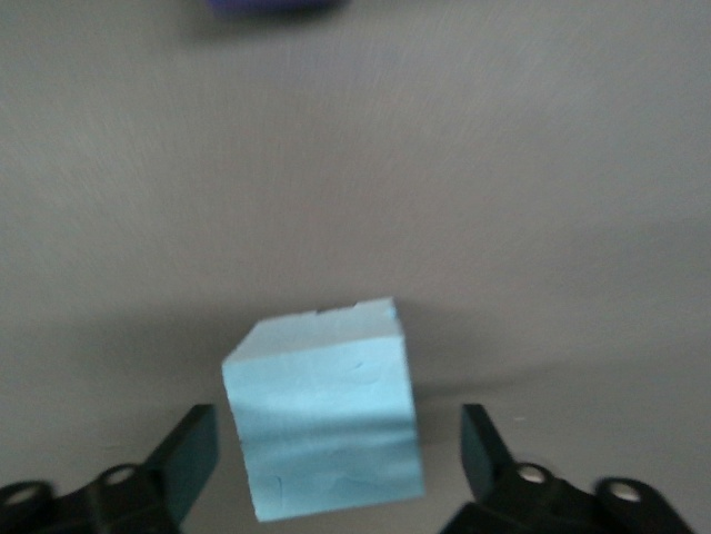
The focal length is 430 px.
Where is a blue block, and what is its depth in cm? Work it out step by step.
Location: (317, 383)
Endpoints: (237, 425), (411, 396)
Size in the image = √((411 - 237)² + (425 - 396)²) = 176 px
Actual size ≈ 5.5 cm
Depth = focal length · actual size / size in the image = 430 · 5.5 / 176 = 13.4 cm
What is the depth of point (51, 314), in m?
0.20
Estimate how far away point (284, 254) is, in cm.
19.7
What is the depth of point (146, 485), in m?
0.11
